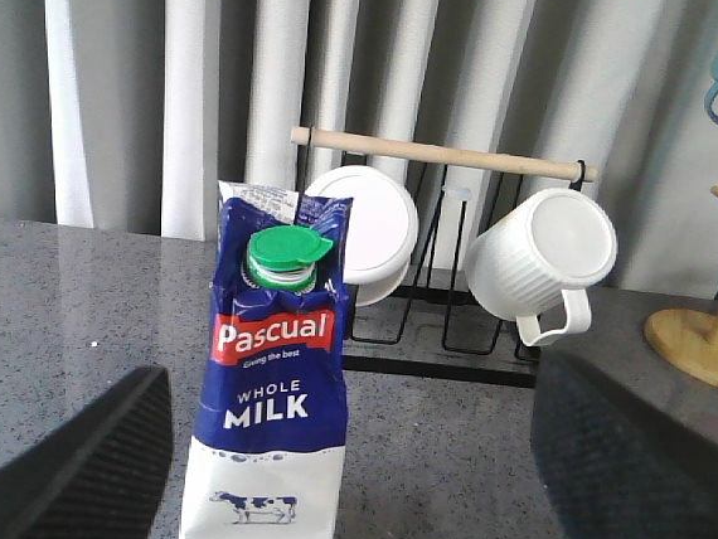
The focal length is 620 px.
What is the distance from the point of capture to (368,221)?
0.424 m

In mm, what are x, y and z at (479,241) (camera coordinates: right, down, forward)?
(98, -23, 501)

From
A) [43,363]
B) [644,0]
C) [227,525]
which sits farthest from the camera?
[644,0]

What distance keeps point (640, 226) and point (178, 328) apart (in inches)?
20.21

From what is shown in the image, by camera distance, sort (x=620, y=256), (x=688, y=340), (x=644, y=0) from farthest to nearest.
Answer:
(x=620, y=256)
(x=688, y=340)
(x=644, y=0)

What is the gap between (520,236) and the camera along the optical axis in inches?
17.03

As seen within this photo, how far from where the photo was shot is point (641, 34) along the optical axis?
0.570m

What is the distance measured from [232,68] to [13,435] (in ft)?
1.213

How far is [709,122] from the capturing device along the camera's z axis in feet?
2.064

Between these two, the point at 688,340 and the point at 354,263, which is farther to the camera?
the point at 688,340

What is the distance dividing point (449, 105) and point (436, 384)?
29.2 cm

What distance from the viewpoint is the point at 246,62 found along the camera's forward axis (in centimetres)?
60.4

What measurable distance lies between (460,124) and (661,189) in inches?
9.54

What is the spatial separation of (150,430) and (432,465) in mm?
355

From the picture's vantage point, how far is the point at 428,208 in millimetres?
662

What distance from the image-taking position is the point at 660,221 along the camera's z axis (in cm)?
68.6

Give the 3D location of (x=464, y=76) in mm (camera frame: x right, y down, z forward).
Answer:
(104, -192, 606)

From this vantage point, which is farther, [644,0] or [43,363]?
[644,0]

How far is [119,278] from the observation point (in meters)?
0.578

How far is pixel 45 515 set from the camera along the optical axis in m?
0.069

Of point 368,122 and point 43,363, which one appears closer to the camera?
point 43,363

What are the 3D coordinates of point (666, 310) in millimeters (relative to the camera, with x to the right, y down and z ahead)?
(325, 43, 655)

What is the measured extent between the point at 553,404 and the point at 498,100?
0.543 metres
